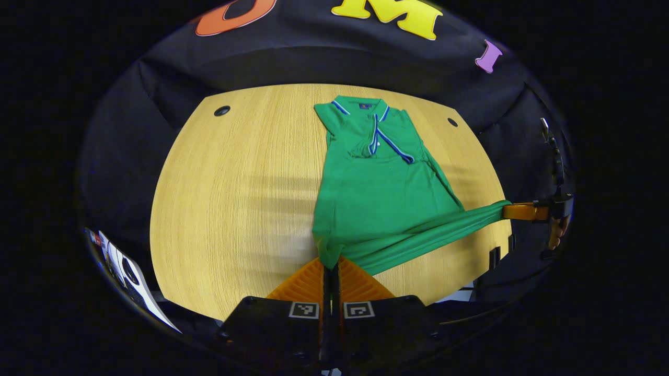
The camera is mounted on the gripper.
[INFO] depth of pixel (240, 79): 0.341 metres
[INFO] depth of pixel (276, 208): 0.257 metres
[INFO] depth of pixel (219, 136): 0.302 metres
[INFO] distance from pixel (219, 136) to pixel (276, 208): 0.249 metres
